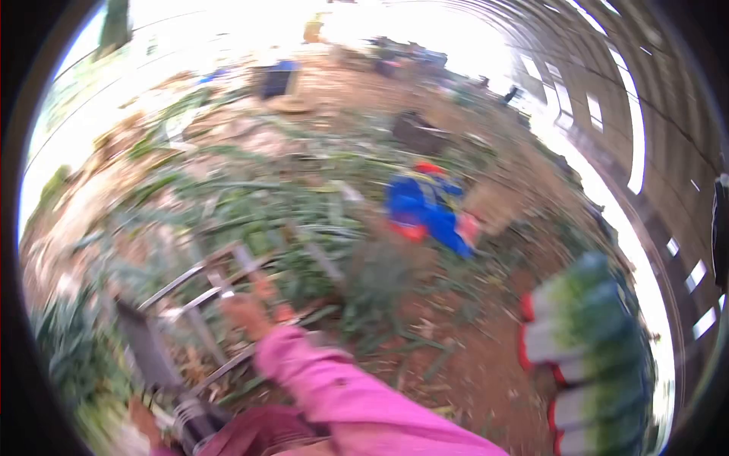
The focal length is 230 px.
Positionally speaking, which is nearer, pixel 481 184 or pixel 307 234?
pixel 307 234

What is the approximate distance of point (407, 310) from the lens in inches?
39.50

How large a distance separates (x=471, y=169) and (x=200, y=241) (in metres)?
2.107

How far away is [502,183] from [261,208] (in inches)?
81.43

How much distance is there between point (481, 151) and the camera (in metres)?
2.461

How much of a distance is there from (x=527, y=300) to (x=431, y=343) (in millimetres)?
774

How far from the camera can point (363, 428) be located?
0.227 meters

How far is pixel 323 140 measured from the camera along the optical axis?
154.7 cm

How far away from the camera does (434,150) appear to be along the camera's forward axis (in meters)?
1.993

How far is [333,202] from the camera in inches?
47.57

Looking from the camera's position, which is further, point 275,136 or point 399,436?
point 275,136

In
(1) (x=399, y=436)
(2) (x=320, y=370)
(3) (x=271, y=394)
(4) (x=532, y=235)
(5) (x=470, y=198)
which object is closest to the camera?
(1) (x=399, y=436)

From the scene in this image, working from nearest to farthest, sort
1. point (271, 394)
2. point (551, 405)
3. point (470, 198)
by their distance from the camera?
point (271, 394), point (551, 405), point (470, 198)

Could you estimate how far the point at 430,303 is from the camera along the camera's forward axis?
105.0 centimetres

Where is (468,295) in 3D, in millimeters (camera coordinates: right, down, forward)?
(496, 322, 1156)

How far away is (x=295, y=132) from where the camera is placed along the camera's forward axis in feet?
4.777

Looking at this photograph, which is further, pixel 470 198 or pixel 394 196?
pixel 470 198

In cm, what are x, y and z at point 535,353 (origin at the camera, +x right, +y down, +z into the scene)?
(92.5, 68.4, 98.8)

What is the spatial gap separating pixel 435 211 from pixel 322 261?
82.3 centimetres

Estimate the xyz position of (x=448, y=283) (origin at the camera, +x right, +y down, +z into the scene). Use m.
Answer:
(0.373, 0.247, 1.146)

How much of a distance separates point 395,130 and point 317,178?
105.2cm

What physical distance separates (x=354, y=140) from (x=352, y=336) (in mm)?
1385

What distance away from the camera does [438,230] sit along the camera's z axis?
4.322ft
